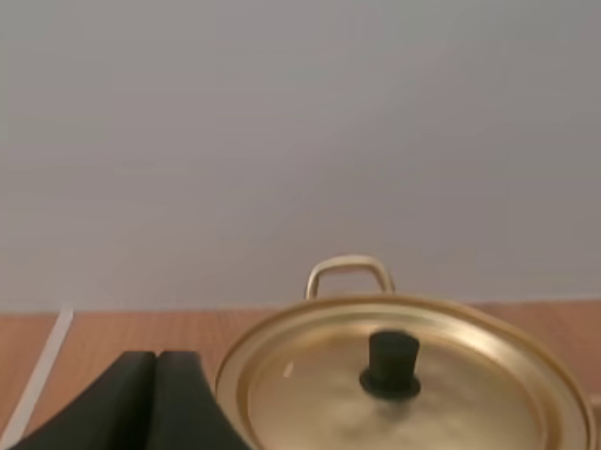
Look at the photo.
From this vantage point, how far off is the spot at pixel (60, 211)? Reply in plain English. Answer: The spot at pixel (60, 211) sits about 46.2 centimetres away.
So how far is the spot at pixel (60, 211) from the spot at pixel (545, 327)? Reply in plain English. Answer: Straight line: 37.4 centimetres.
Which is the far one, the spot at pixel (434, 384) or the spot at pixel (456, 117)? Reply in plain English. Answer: The spot at pixel (456, 117) is farther.
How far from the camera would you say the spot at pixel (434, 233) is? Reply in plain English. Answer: Close to 49.5 centimetres.
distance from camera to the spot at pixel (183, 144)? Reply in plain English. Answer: Estimated at 44.6 centimetres.
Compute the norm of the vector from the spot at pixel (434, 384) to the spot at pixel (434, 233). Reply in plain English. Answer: Around 20.9 centimetres, point to point.
